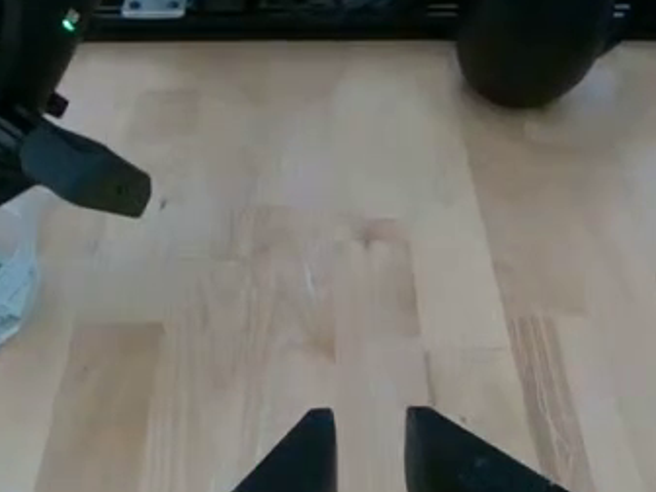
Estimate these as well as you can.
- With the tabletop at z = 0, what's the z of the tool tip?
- 17.9 cm
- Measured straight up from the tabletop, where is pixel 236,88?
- 0.0 cm
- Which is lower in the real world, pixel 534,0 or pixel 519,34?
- pixel 519,34
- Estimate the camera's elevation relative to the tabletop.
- 27.8 cm
